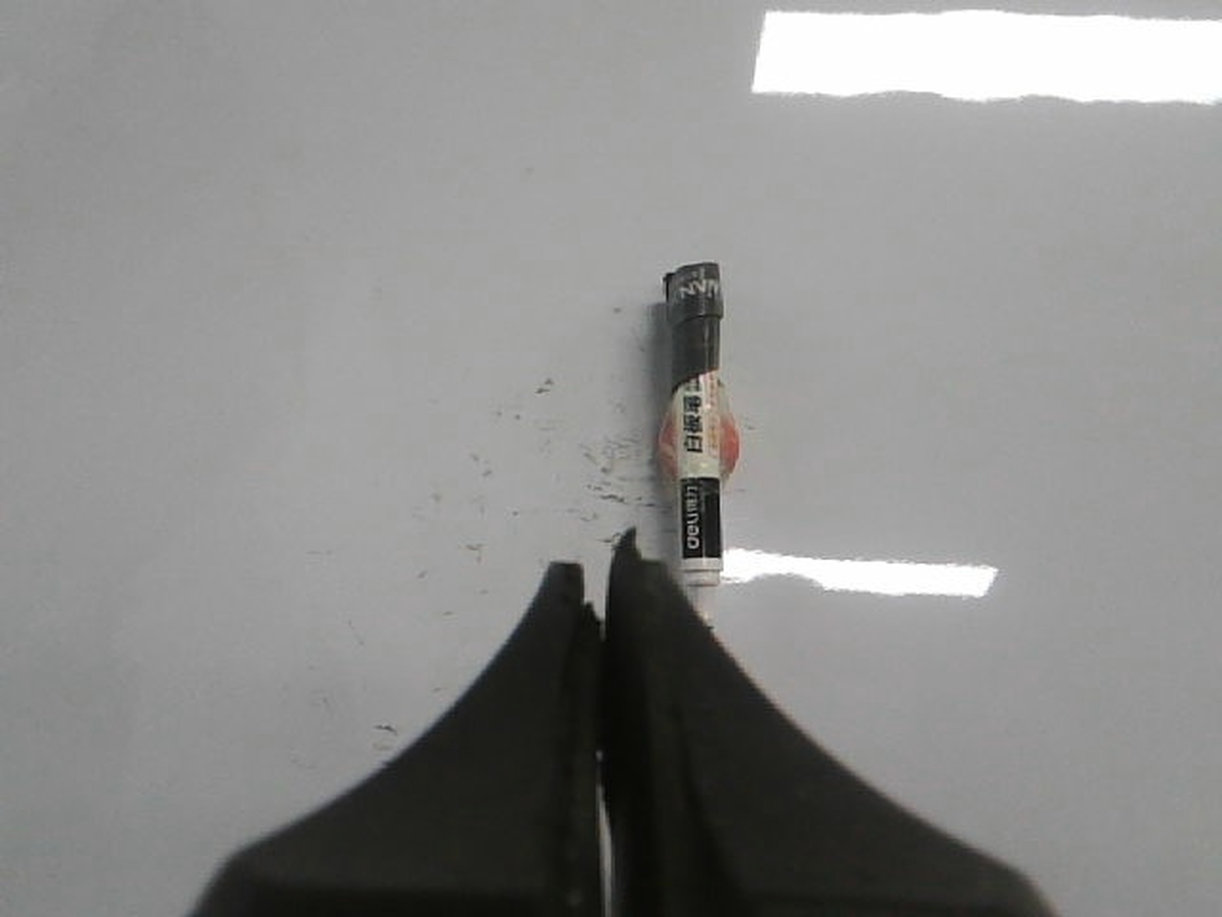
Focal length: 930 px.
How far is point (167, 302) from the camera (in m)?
0.372
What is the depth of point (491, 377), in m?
0.361
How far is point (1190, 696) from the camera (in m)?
0.336
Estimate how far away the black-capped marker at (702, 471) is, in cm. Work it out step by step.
Real size ~ 12.6 cm
Endpoints: (691, 265), (711, 610)
Size in the image = sqrt((711 - 691)**2 + (610 - 265)**2) = 346 px
Depth = focal length * real size / size in the image = 930 * 12.6 / 346 = 33.9 cm
